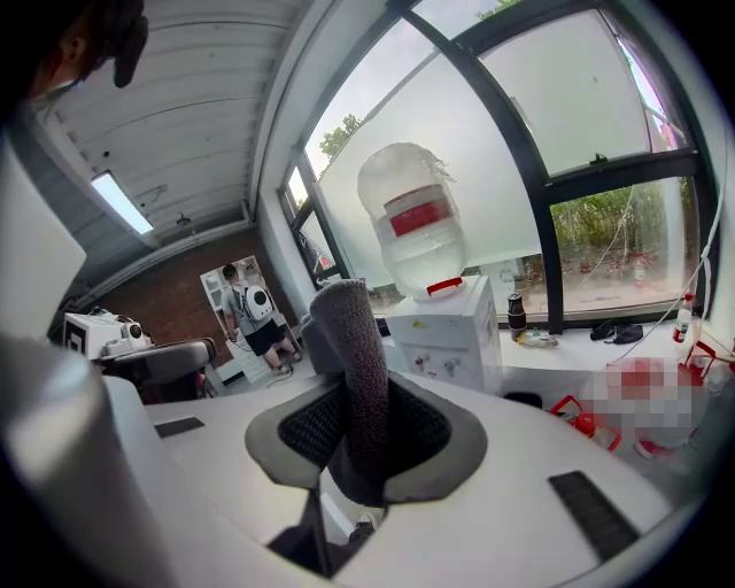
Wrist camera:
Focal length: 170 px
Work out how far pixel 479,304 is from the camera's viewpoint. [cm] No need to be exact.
43 centimeters.

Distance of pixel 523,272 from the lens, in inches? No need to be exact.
30 inches.

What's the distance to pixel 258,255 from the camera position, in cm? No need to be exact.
304 centimeters.

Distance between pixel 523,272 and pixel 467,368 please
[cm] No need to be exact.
71 centimeters.

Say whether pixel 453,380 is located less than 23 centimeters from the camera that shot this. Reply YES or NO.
NO.

